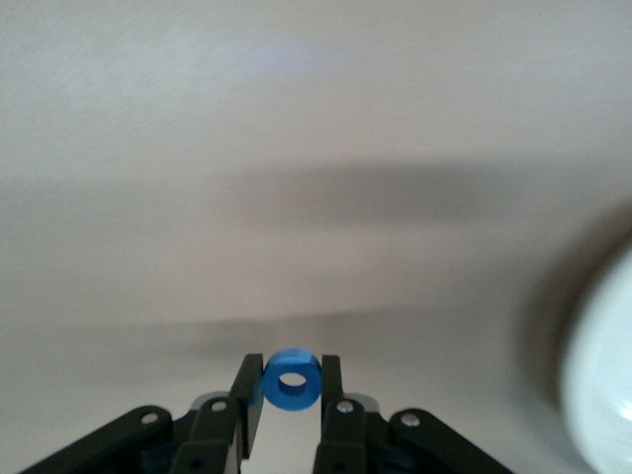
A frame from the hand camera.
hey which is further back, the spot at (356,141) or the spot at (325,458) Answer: spot at (356,141)
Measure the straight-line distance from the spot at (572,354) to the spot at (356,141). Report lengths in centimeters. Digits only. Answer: 16.1
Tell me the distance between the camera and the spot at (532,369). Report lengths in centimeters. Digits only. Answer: 21.7
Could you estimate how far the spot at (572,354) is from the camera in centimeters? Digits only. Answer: 20.1
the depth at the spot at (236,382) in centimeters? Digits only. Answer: 13.4
